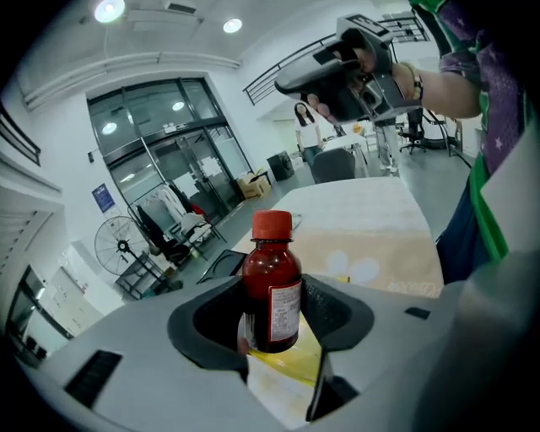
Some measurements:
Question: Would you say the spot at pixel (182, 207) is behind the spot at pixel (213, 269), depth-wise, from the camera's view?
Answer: Yes.

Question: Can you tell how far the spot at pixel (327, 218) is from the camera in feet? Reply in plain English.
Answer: The picture puts the spot at pixel (327, 218) at a depth of 1.6 ft.

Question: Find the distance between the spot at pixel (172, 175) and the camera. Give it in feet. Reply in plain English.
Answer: From the viewpoint of this photo, the spot at pixel (172, 175) is 8.6 ft away.

